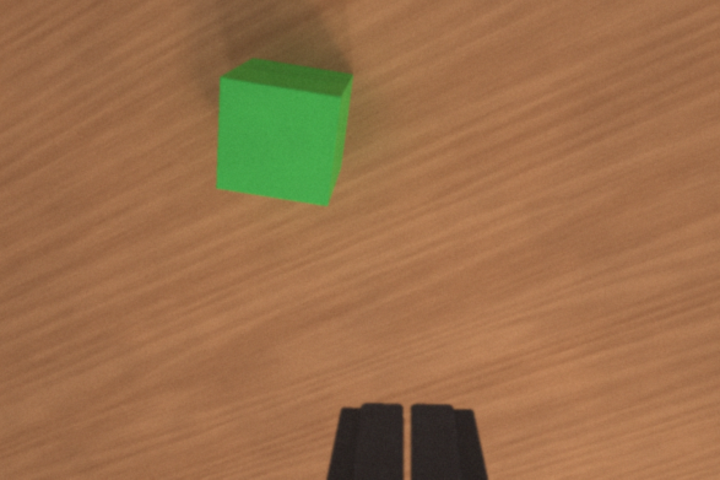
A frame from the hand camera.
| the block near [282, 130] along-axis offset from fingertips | 0.080 meters |
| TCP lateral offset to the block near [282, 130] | left: 0.037 meters |
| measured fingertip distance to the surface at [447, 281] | 0.122 meters |
